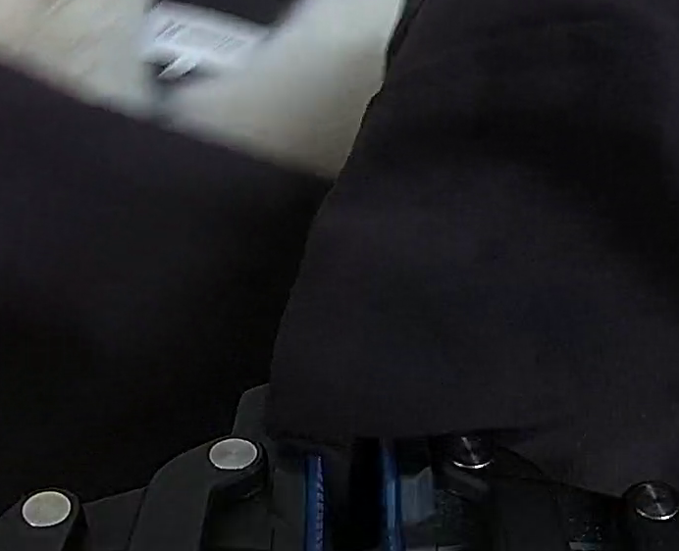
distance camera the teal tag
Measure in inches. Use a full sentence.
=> There isn't a teal tag in this view.
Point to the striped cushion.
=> This photo doesn't show any striped cushion.
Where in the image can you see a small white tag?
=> [190, 41]
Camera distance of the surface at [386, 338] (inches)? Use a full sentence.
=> The depth of the surface at [386, 338] is 3.8 inches.
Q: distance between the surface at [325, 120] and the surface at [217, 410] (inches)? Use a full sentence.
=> A string stretched from the surface at [325, 120] to the surface at [217, 410] would measure 4.2 inches.
